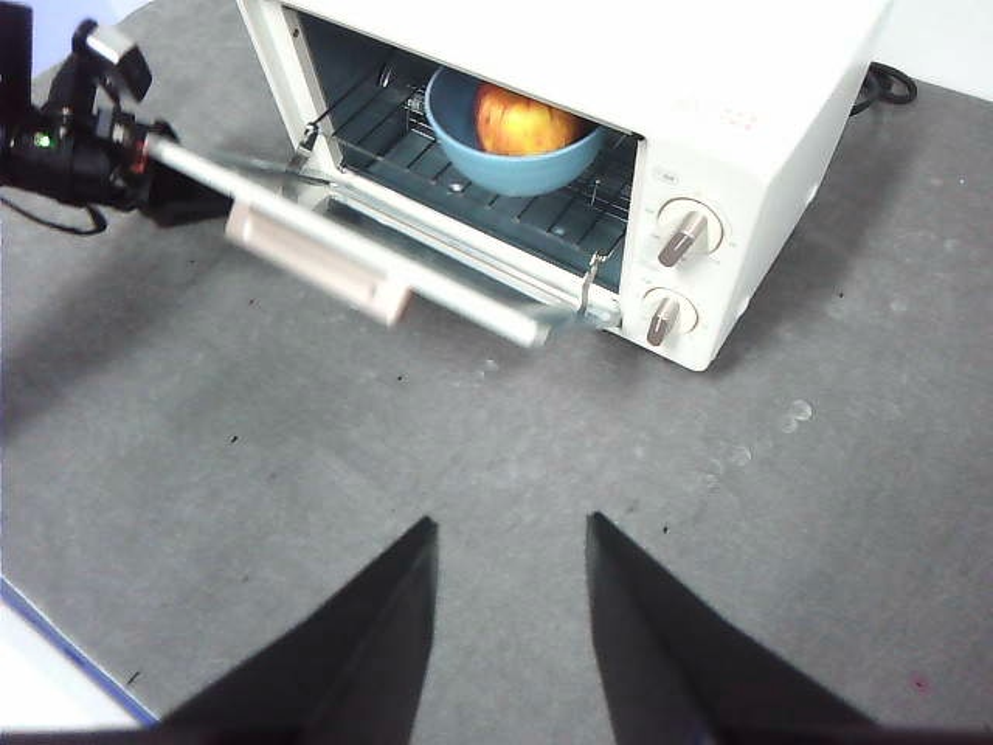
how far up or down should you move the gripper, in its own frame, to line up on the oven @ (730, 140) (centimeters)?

The up/down offset of the oven @ (730, 140) from the tool axis, in the gripper frame, is 5.3cm up.

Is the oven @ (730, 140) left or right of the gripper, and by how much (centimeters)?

Seen from the wrist camera, the oven @ (730, 140) is offset from the fingertips by 10.5cm right.

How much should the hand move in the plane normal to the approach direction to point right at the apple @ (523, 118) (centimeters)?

The sideways and vertical offset from the gripper's axis to the apple @ (523, 118) is 0.8cm right and 6.1cm up.

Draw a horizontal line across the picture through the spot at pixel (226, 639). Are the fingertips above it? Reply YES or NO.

YES.

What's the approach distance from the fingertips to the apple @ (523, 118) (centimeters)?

The gripper's remaining advance to be level with the apple @ (523, 118) is 33.4cm.

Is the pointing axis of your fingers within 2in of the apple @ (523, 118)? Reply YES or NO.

NO

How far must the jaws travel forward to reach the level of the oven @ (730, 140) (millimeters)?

Moving straight along its axis, the tool tip reaches the level of the oven @ (730, 140) after 248mm.

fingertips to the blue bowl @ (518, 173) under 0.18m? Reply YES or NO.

NO

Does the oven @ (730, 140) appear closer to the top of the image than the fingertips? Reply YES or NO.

YES.

